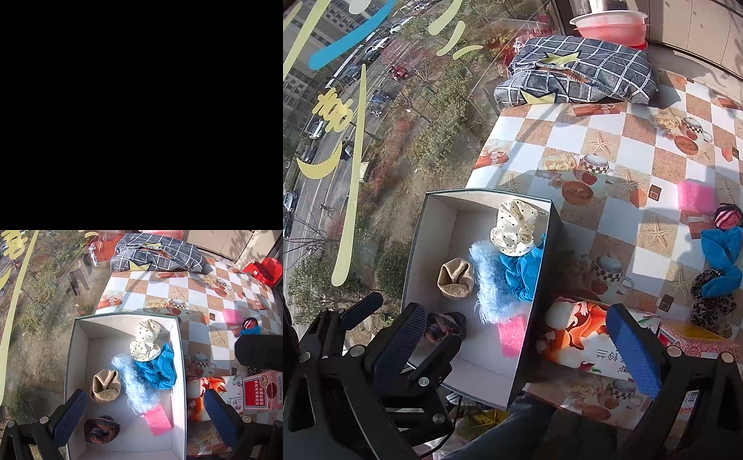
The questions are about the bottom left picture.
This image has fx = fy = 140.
the dotted scrunchie at (x=146, y=341) depth estimate: 26cm.
closest to lens, pixel (x=54, y=414) or pixel (x=199, y=448): Pixel (x=54, y=414).
pixel (x=126, y=449) observed depth: 24cm.
pixel (x=160, y=336) depth (from camera): 33cm.
distance camera to pixel (x=129, y=418): 27cm.
depth reading for pixel (x=240, y=399): 23cm.
